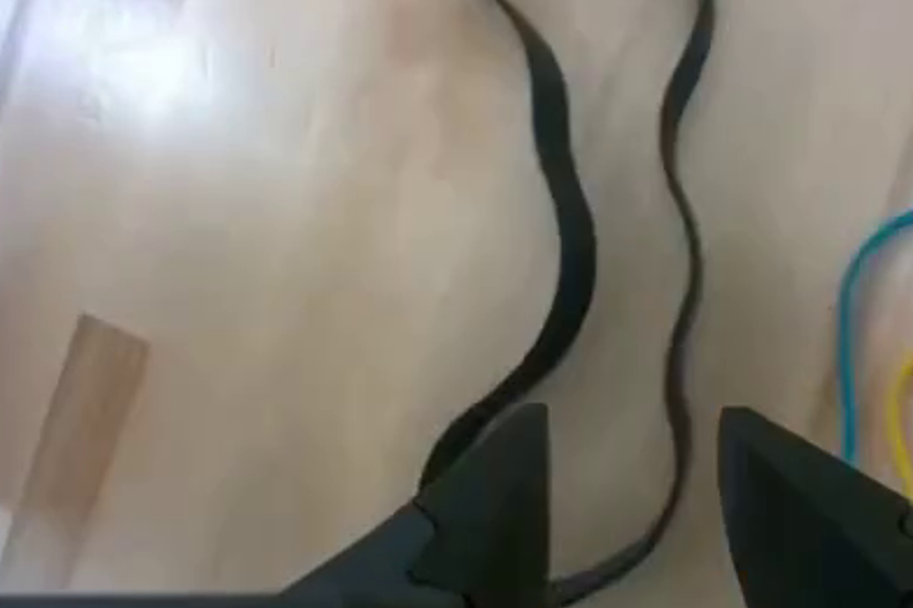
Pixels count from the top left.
Q: In the wrist cam, what up/down offset separates the end effector's pointing axis from the strap at (569, 308), in centimeters? Answer in a sentence.
A: For the arm to point straight at the strap at (569, 308), its up/down shift in the gripper's own frame is 0.6 cm up.
Q: Along the gripper's forward direction, how far do the fingertips have left to the strap at (569, 308), in centimeters? Answer in a sentence.
A: The approach-axis offset between the TCP and the strap at (569, 308) is 4.0 cm.
Q: For alignment with the strap at (569, 308), what lateral step should the arm take, in centimeters? Answer in a sentence.
A: The side offset from the fingertips to the strap at (569, 308) works out to 1.0 cm left.
